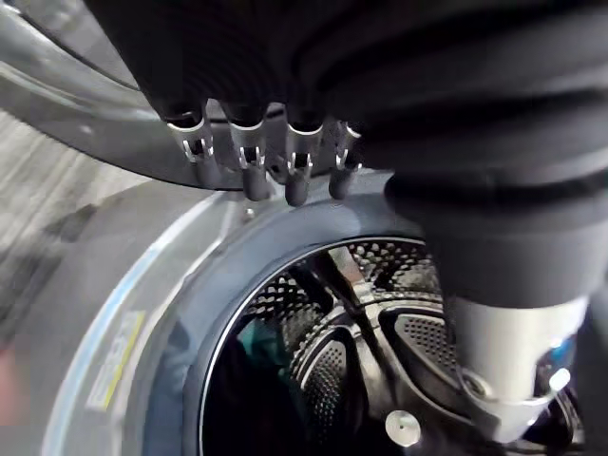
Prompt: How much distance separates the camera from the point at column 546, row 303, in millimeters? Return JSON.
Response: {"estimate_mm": 72}

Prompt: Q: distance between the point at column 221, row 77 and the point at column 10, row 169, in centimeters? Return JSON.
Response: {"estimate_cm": 48.7}

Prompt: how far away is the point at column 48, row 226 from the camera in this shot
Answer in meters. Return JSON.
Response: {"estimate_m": 0.412}

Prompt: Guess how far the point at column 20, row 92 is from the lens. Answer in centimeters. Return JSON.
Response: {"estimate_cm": 16.5}

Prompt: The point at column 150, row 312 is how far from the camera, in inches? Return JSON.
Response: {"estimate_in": 10.0}

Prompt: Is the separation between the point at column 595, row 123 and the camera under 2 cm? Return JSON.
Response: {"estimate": false}

